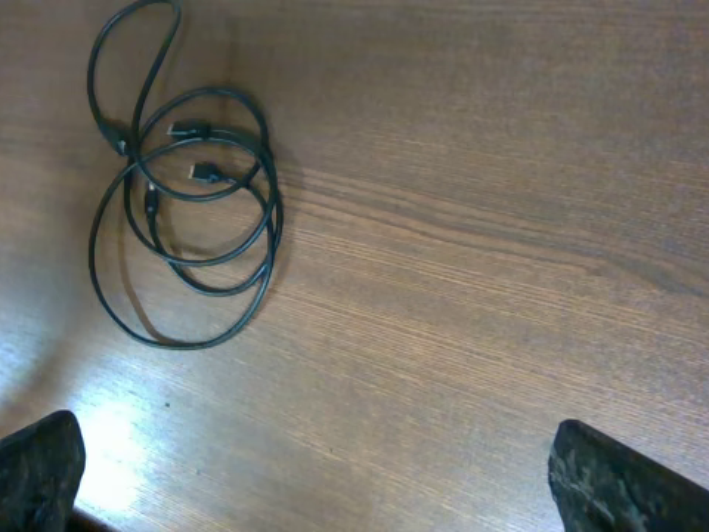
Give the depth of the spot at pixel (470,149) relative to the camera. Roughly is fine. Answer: 36 cm
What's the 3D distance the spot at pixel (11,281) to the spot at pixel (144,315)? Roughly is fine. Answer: 18 cm
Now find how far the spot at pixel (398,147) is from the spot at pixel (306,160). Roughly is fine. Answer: 8 cm
